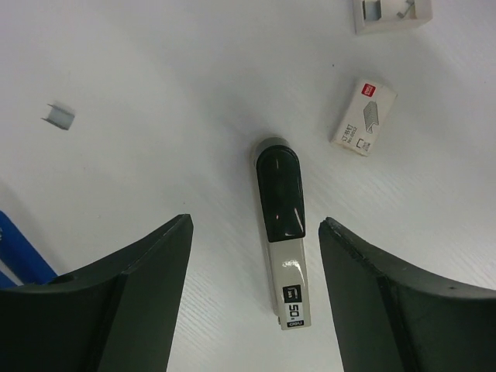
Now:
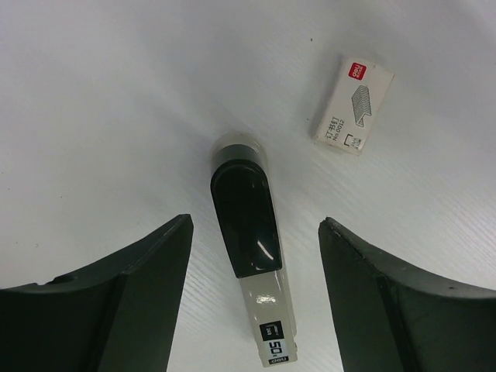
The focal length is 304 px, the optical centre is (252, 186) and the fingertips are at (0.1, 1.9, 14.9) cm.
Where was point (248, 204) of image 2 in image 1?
[284, 180]
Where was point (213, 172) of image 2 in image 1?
[257, 156]
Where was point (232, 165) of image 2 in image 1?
[274, 149]
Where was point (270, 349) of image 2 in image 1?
[289, 311]
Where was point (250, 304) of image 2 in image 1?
[277, 267]
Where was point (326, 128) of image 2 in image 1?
[342, 133]
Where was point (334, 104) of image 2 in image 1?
[349, 115]
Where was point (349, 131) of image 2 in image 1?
[360, 136]
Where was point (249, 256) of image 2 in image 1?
[281, 223]
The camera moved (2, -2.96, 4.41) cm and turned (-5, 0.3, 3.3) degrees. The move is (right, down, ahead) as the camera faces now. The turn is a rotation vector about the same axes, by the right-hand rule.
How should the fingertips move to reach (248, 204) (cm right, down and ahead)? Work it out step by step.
Same point in image 1: (284, 180)
Lens distortion: small
Corrected for the turn = (284, 180) rotated by (5, -0.3, -3.3) degrees = (281, 152)
Shift in y = 152 - 204 = -52 px
Pixels from centre = 152 - 186 = -34 px
Depth = (focal length · move down - pixels from centre · move ahead) / shift = (304 · (-2.96) - (-34) · 4.41) / (-52) = (-899.84 - (-149.94)) / (-52) = -749.9 / (-52) = 14.4 cm
Right of the camera = (x - centre x) · depth / focal length = (248 - 252) · 14.4 / 304 = -0.2 cm
Down from the camera = (y - centre y) · depth / focal length = (204 - 186) · 14.4 / 304 = 0.9 cm
From the fingertips = (right, down, depth) - fingertips = (-0.2, 0.9, 14.4) - (0.1, 1.9, 14.9) = (-0.3, -1.0, -0.5) cm
Is that point where the fingertips would close? maybe
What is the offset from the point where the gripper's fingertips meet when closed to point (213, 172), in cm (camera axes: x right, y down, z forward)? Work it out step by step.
Same point in image 1: (257, 156)
Lens distortion: small
Corrected for the turn = (257, 156) rotated by (5, -0.3, -3.3) degrees = (253, 129)
Shift in y = 129 - 172 = -43 px
Pixels from centre = 129 - 186 = -57 px
Depth = (focal length · move down - pixels from centre · move ahead) / shift = (304 · (-2.96) - (-57) · 4.41) / (-43) = (-899.84 - (-251.37)) / (-43) = -648.47 / (-43) = 15.1 cm
Right of the camera = (x - centre x) · depth / focal length = (213 - 252) · 15.1 / 304 = -1.9 cm
Down from the camera = (y - centre y) · depth / focal length = (172 - 186) · 15.1 / 304 = -0.7 cm
From the fingertips = (right, down, depth) - fingertips = (-1.9, -0.7, 15.1) - (0.1, 1.9, 14.9) = (-2.0, -2.6, 0.2) cm
Is that point where the fingertips would close? no
